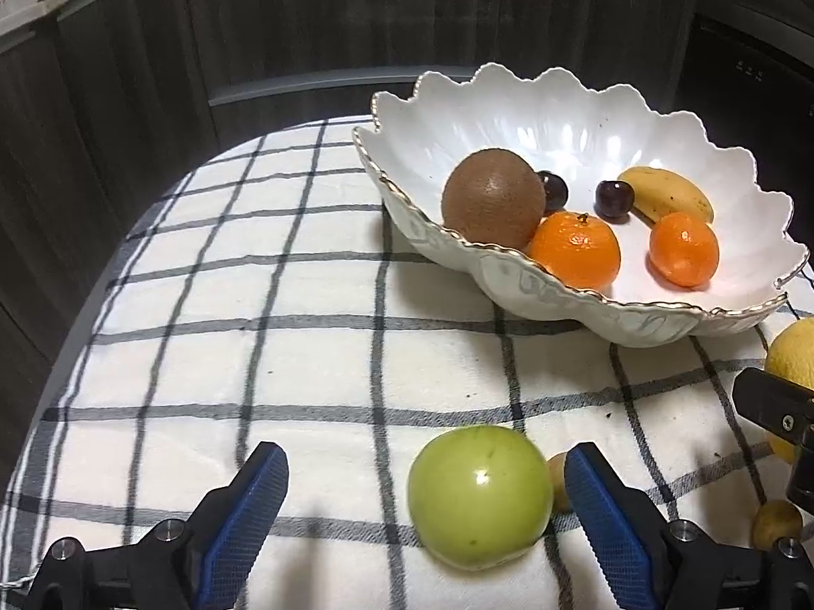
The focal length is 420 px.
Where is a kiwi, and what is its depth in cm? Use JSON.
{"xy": [492, 196], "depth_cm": 19.7}
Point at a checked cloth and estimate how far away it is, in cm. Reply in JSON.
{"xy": [268, 306], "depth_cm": 21.5}
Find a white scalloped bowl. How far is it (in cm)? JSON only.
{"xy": [578, 132], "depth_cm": 31.1}
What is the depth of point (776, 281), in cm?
15.3
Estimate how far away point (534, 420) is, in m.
0.176
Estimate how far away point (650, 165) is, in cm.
28.9
